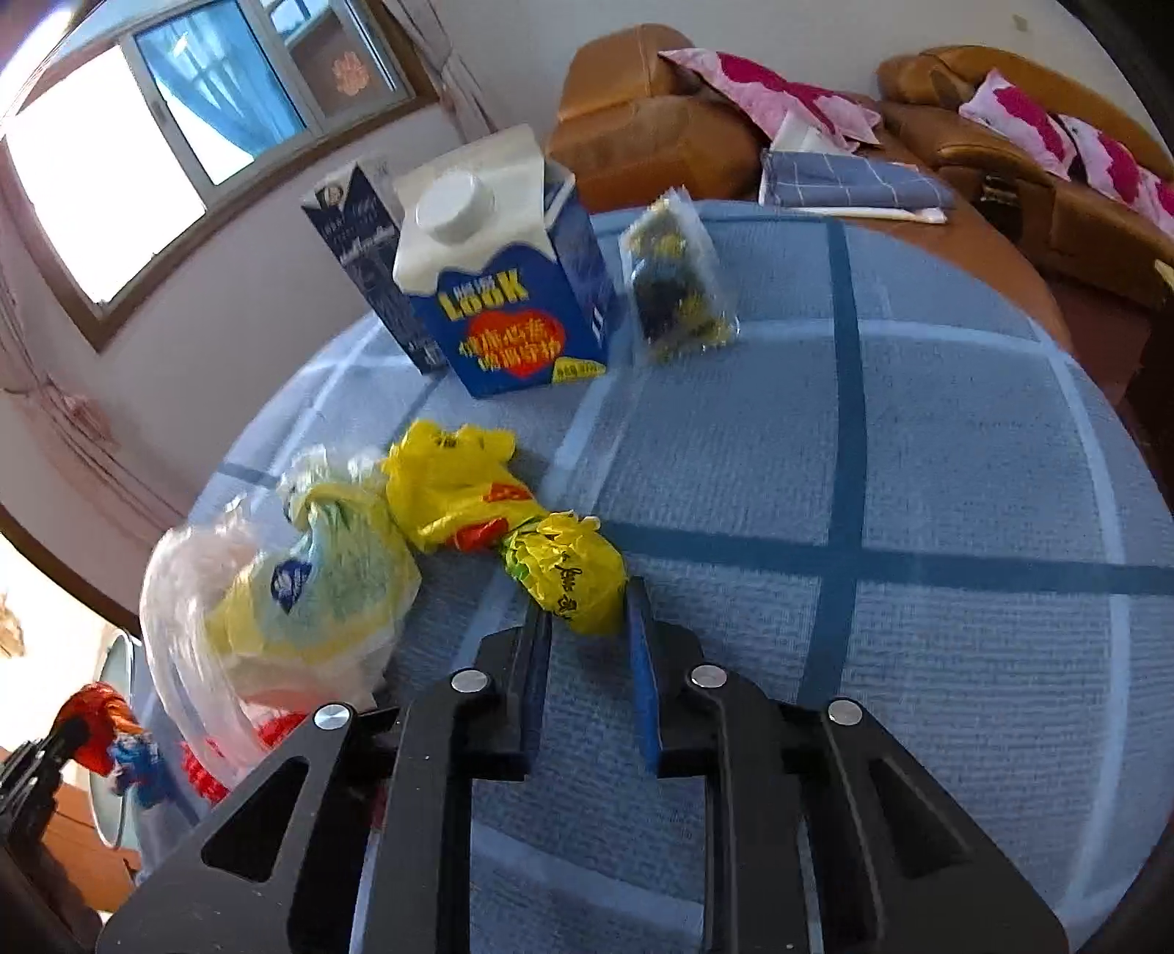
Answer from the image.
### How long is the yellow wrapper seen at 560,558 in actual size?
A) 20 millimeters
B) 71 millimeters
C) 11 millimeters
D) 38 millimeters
D

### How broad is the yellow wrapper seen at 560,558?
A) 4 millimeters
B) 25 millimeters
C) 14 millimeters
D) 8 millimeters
B

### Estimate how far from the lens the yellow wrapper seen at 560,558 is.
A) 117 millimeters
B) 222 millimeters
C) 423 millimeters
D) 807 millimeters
A

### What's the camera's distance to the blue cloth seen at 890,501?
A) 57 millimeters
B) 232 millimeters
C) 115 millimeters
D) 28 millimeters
C

